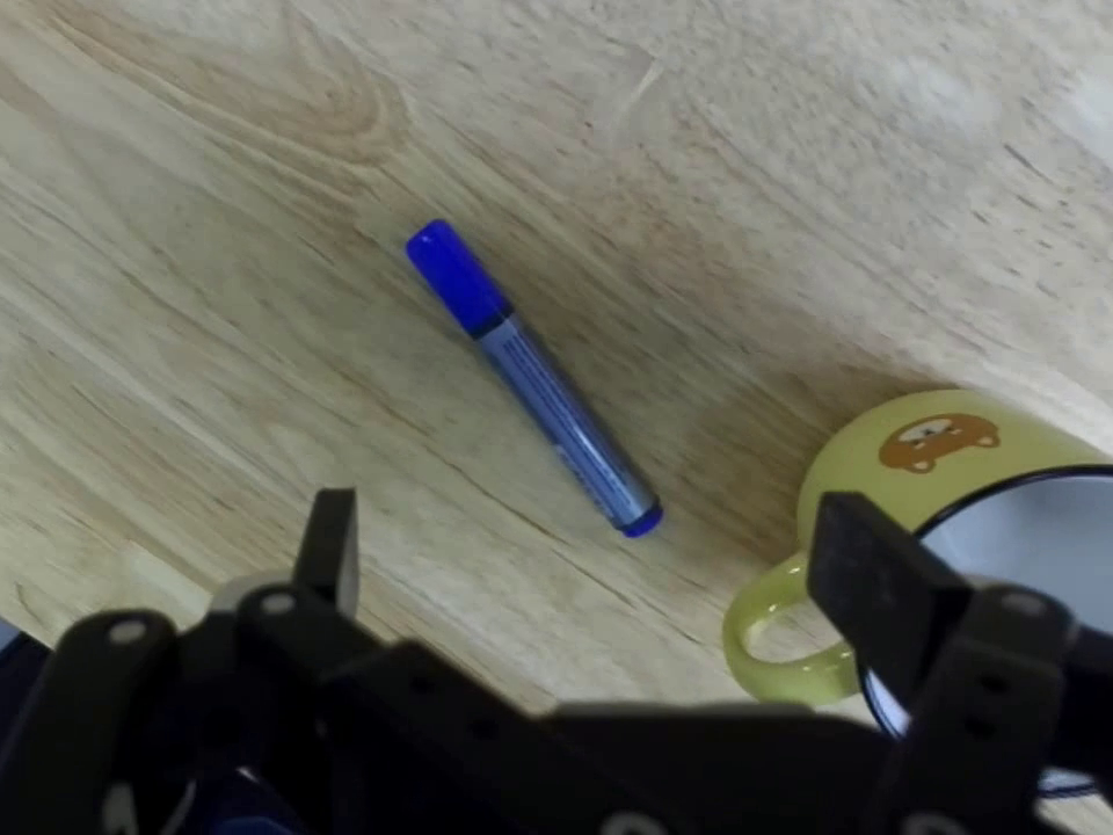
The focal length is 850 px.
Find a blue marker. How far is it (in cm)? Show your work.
Pixel: (539, 380)
Endpoints: (420, 229), (650, 531)
Apparent span = √((650 − 420)² + (531 − 229)²) = 380 px
Physical span ≈ 12.7 cm
Depth = focal length × physical span ÷ apparent span = 850 × 12.7 ÷ 380 = 28.4 cm
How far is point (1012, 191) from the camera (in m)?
0.258
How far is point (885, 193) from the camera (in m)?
0.263
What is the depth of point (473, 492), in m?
0.315
